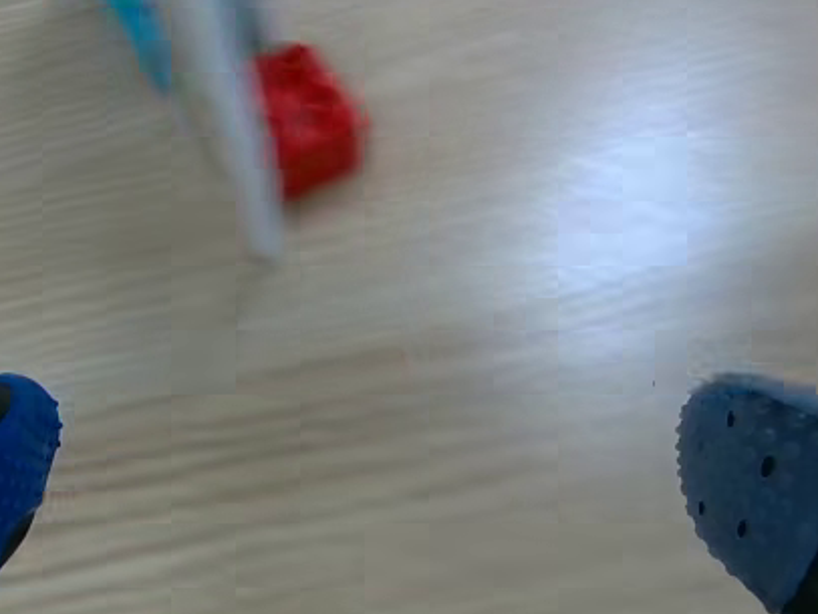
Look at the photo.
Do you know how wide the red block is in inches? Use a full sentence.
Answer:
The physical width of the red block comes out to 1.0 in.
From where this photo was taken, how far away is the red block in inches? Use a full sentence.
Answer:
The distance between the camera and the red block comes out to 8.4 in.
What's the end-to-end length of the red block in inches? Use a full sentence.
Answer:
The object referred to as the red block is roughly 1.6 in long.
